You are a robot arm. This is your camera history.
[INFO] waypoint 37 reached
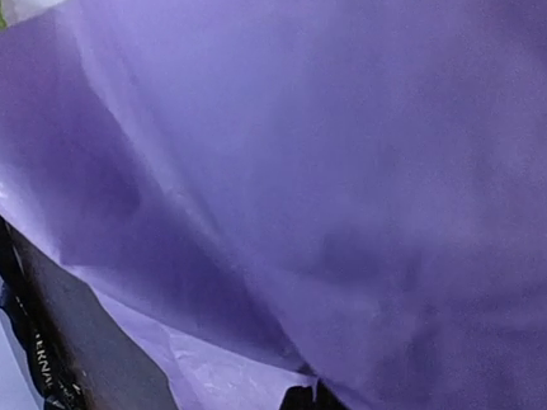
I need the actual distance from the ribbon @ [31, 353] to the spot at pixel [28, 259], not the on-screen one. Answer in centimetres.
9.8 cm
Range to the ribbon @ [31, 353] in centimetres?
32.8 cm
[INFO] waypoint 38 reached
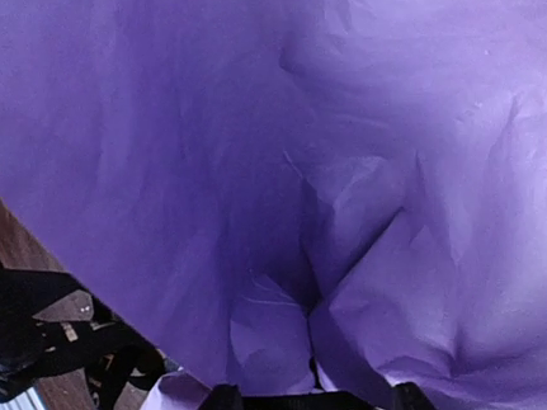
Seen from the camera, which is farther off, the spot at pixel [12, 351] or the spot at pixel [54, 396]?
the spot at pixel [54, 396]
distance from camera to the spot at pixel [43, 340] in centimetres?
8.7 cm
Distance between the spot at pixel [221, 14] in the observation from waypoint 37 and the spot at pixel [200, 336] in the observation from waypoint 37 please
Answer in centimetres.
8.8 cm
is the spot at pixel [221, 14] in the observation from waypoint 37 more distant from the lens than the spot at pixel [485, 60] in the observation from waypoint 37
yes
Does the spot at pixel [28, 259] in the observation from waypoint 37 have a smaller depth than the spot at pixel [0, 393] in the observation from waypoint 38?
no
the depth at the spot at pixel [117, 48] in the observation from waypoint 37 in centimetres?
12.5 cm
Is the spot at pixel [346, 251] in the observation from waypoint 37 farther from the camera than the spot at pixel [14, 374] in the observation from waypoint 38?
yes
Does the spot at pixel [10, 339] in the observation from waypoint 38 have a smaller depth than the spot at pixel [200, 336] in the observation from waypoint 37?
yes
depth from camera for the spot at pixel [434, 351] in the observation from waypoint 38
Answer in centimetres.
9.5 cm
